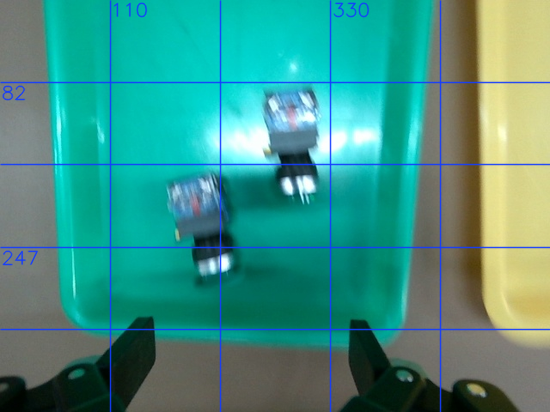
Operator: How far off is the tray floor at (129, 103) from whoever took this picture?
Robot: 247 millimeters
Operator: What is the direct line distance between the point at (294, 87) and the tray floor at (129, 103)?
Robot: 123 millimeters
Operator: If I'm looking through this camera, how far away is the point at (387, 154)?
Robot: 240 millimeters
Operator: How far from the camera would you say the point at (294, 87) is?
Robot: 242 millimeters
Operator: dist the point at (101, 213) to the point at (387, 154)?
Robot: 222 millimeters
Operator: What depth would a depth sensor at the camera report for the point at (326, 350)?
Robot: 270 millimeters
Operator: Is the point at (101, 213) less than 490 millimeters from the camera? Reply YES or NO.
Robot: YES
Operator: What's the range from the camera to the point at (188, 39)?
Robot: 239 millimeters
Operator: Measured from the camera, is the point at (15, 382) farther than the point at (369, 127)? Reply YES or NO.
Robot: NO
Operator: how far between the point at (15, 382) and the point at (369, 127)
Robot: 235 millimeters
